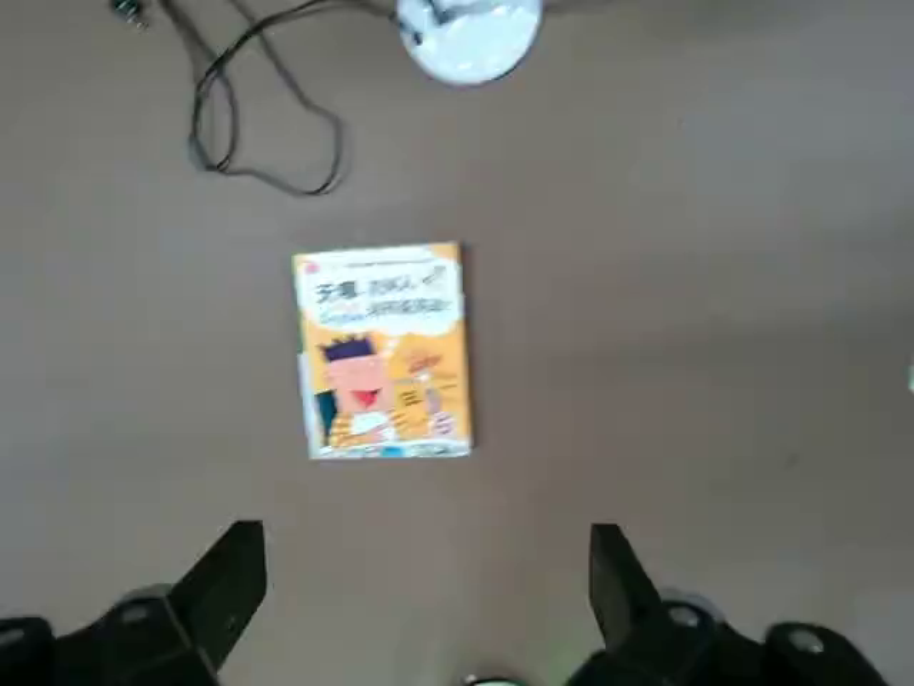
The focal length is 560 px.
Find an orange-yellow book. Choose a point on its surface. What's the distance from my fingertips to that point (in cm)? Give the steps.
Where the fingertips would meet: pixel (430, 530), depth ≈ 15.6 cm
Orange-yellow book: pixel (382, 356), depth ≈ 60.7 cm
Forward = object depth - fingertip depth = 60.7 - 15.6 = 45.1 cm
Right of the fingertips ≈ -7.6 cm
Down from the fingertips ≈ -4.4 cm
Total distance = √(forward² + right² + down²) = √(45.1² + (-7.6)² + (-4.4)²) = 45.9 cm
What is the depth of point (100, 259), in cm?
63.2
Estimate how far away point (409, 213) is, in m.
0.601
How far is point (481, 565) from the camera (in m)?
0.682
